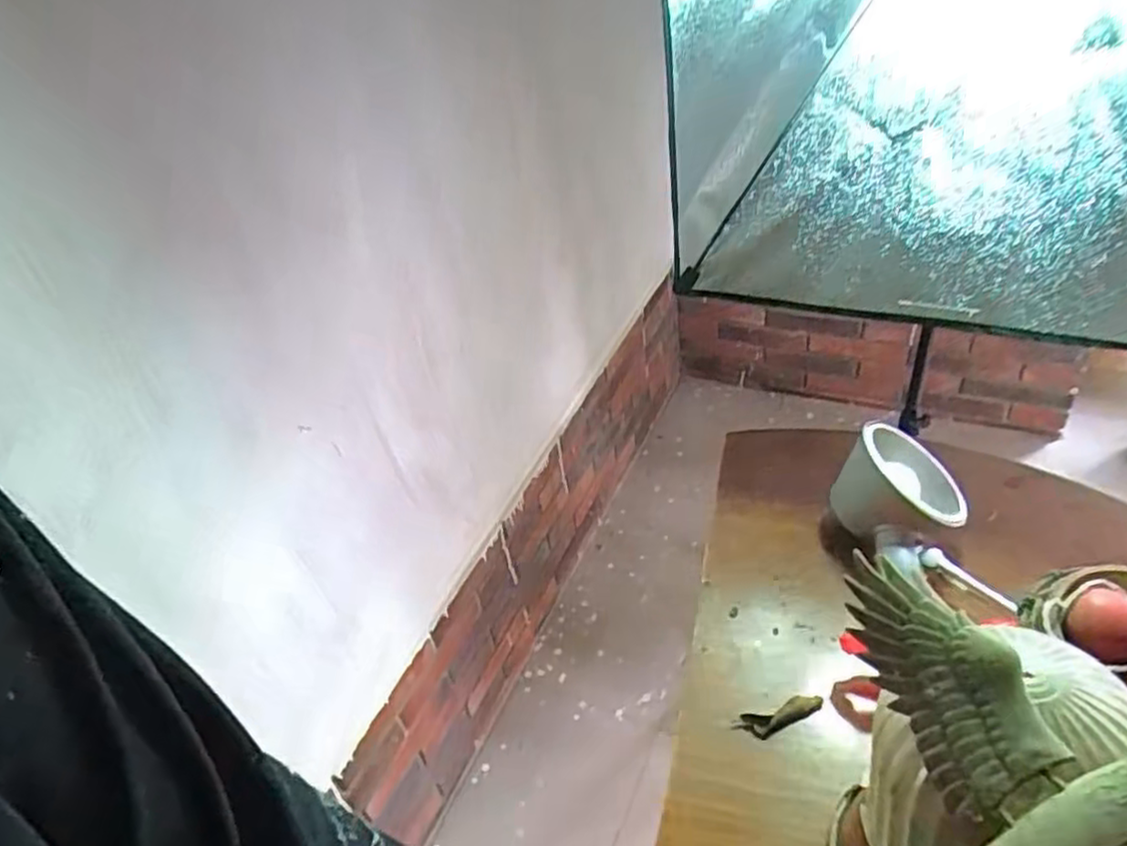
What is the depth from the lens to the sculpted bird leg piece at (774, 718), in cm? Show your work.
Opposite edges: (735, 728), (823, 698)
Physical size across the view ≈ 8.4 cm
Apparent size = √((823 - 735)² + (728 - 698)²) = 93 px
Focal length ≈ 730 px
Depth = focal length · physical size / apparent size = 730 · 8.4 / 93 = 65.9 cm
